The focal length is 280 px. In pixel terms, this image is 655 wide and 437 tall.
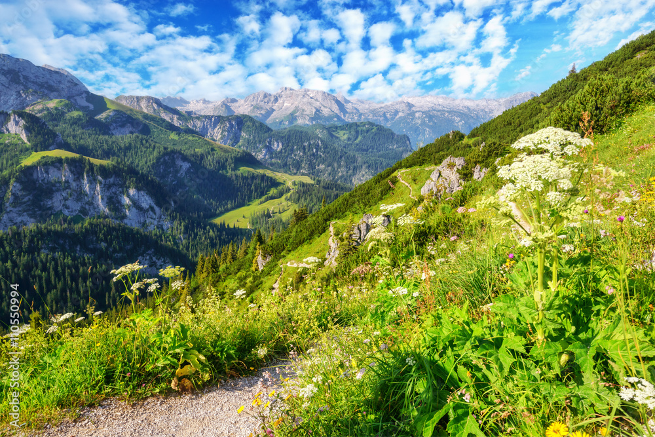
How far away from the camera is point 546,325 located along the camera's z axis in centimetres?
254

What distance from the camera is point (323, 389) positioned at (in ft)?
11.4

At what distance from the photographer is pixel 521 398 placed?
2.47 m

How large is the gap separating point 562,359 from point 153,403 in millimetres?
5634

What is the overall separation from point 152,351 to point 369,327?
3.85m

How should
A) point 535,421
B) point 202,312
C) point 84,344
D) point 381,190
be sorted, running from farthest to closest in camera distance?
1. point 381,190
2. point 202,312
3. point 84,344
4. point 535,421

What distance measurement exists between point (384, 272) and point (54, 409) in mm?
5598

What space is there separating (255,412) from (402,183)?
43.5 m

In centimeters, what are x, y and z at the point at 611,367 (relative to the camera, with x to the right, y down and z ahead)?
(255, 134, 249)

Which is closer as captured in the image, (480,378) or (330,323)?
(480,378)

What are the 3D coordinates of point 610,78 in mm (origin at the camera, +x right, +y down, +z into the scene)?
(20019, -9905, 19547)

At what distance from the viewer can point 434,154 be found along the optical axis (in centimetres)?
4706

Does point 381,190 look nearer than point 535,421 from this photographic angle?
No

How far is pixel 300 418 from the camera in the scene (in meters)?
3.35

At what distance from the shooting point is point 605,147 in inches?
548

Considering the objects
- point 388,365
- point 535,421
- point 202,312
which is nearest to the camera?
point 535,421

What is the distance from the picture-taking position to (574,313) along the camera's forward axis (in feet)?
9.63

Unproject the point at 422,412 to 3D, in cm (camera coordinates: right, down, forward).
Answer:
(95, 194, 277)

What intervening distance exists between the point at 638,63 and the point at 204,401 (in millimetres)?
52803

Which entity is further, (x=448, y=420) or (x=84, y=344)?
(x=84, y=344)

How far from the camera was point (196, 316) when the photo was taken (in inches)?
263

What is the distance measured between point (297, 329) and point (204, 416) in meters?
2.23

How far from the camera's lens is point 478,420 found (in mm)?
2607
